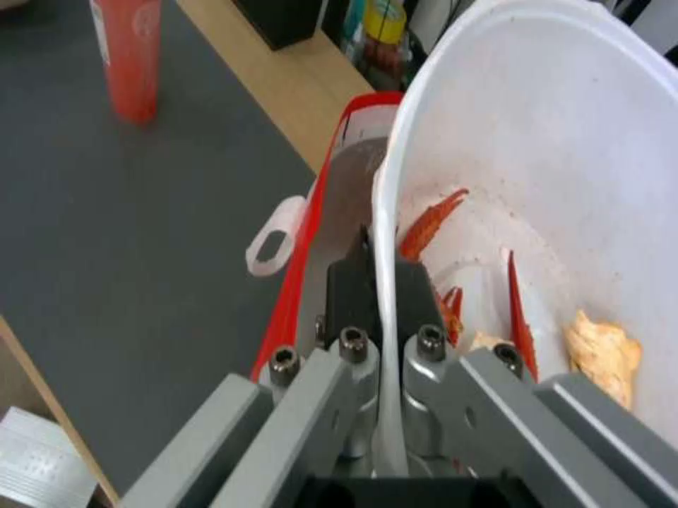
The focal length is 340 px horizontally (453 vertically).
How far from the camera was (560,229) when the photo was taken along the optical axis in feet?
0.727

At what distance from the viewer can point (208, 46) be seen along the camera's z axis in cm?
60.9

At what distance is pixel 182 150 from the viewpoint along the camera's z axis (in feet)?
1.639

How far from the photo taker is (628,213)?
7.78 inches

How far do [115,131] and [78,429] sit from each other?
0.298 m

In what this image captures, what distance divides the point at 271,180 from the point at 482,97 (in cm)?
39.9

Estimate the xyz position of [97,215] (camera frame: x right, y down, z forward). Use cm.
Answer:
(-29.6, -3.3, 41.6)

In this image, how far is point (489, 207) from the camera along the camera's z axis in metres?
0.223

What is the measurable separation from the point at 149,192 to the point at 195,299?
133 millimetres

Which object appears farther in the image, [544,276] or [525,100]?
[544,276]

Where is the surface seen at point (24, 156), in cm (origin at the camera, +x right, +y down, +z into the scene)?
(-38.0, -8.6, 41.2)

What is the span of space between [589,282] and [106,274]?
0.464 meters

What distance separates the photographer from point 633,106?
0.179m

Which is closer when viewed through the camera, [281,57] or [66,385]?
[66,385]

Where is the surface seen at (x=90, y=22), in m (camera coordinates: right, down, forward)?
(-0.387, -0.267, 0.530)

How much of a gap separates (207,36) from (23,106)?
11.48 inches

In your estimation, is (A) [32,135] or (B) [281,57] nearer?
(A) [32,135]

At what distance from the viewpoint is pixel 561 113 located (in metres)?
0.192

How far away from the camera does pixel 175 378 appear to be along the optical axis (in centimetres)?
37.7

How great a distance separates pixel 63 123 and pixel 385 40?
30.17 inches

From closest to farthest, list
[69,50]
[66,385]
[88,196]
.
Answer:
1. [66,385]
2. [88,196]
3. [69,50]

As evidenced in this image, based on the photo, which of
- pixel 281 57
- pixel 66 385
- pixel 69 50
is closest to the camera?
pixel 66 385

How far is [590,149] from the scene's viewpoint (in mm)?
197
